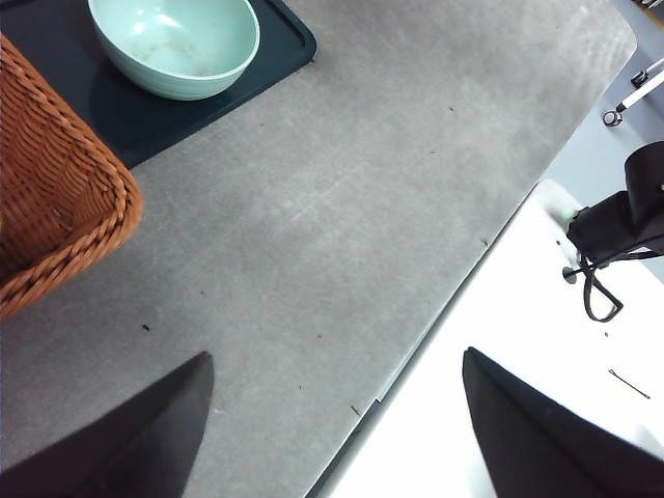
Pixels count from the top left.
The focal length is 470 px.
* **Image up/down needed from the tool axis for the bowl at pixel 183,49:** Up.
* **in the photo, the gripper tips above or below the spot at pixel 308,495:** Above.
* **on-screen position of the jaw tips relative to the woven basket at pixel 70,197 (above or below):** Below.
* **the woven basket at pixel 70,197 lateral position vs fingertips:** 17 cm to the left.
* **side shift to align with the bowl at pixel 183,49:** 14 cm to the left.
